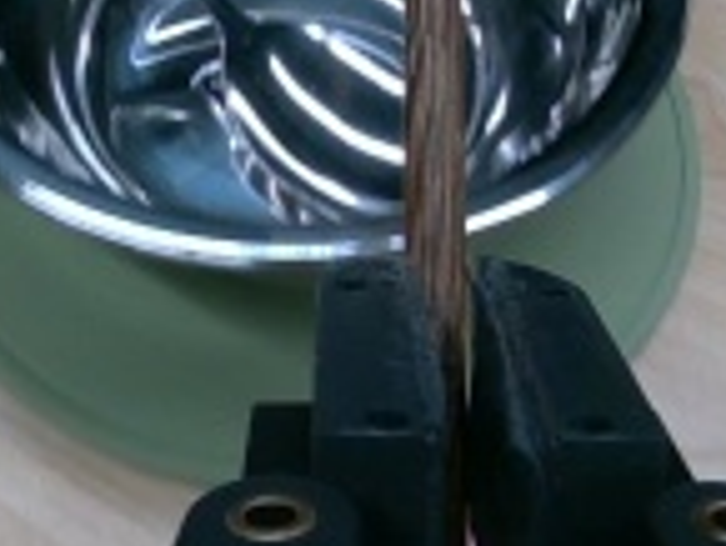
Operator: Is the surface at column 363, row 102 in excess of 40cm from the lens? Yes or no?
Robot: No.
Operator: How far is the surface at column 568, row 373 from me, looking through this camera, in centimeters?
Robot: 8.4cm.
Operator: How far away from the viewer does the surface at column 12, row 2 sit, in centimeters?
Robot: 19.8cm.
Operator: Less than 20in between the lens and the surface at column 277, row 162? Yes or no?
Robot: Yes.
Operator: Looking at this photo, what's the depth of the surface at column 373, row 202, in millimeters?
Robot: 199mm.
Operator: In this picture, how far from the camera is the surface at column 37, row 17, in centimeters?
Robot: 20.1cm.
